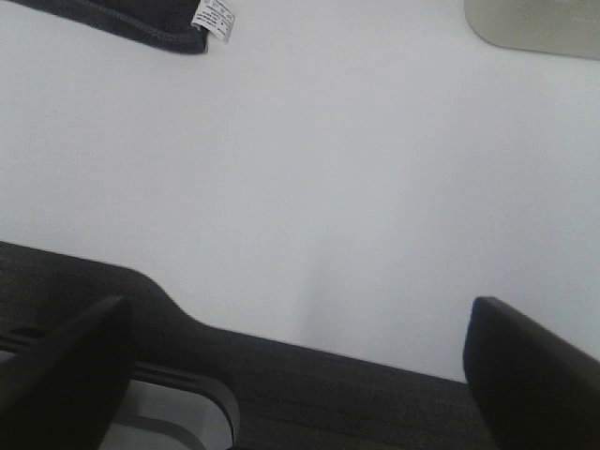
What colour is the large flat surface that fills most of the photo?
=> The large flat surface is white.
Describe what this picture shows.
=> A mostly bare white surface is seen from a gripper's camera, with part of a dark fabric item with a printed label at the top left, a beige-grey object at the top right corner, and dark blurry gripper fingers at the bottom.
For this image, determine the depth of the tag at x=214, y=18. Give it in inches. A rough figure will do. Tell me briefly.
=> The tag at x=214, y=18 lies at roughly 13 inches from the camera.
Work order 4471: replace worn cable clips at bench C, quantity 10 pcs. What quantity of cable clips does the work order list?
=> 10 pcs
